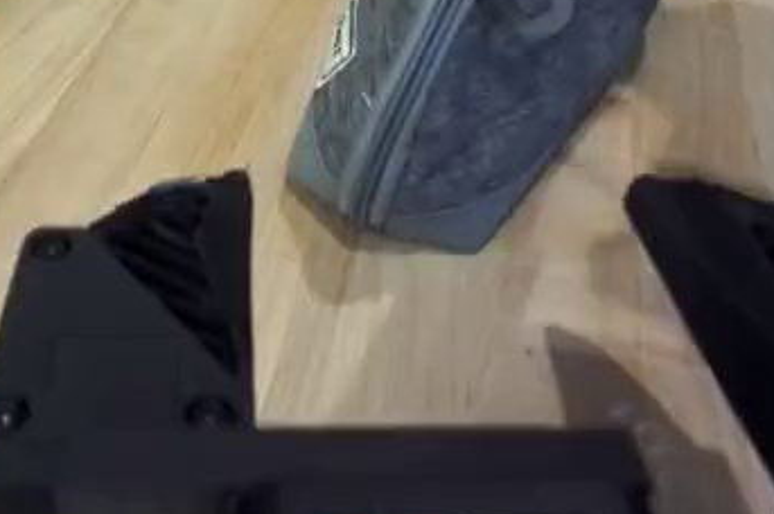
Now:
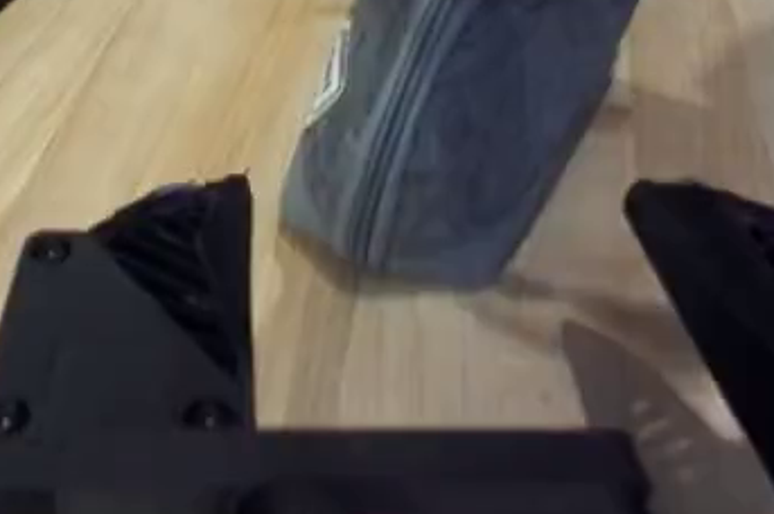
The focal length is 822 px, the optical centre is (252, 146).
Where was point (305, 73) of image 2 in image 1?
[318, 39]
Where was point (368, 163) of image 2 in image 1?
[380, 118]
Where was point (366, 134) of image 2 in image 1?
[380, 90]
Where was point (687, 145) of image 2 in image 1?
[680, 135]
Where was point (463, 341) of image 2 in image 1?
[456, 297]
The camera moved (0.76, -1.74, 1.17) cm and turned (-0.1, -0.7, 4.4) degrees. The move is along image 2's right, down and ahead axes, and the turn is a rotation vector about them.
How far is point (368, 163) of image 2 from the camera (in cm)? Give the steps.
Same point in image 1: (380, 118)
Lens distortion: small
Without the rotation = (380, 118) rotated by (0.1, 0.7, -4.4) degrees = (388, 106)
Disparity in y = 106 - 163 = -57 px
Pixels from centre = 106 - 146 = -40 px
Depth = (focal length * move down - pixels from centre * move ahead) / disparity = (822 * (-1.74) - (-40) * 1.17) / (-57) = (-1430.28 - (-46.8)) / (-57) = -1383.48 / (-57) = 24.3 cm
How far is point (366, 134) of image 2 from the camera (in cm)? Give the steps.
Same point in image 1: (380, 90)
Lens distortion: small
Without the rotation = (380, 90) rotated by (0.1, 0.7, -4.4) degrees = (386, 78)
Disparity in y = 78 - 134 = -56 px
Pixels from centre = 78 - 146 = -68 px
Depth = (focal length * move down - pixels from centre * move ahead) / disparity = (822 * (-1.74) - (-68) * 1.17) / (-56) = (-1430.28 - (-79.56)) / (-56) = -1350.72 / (-56) = 24.1 cm
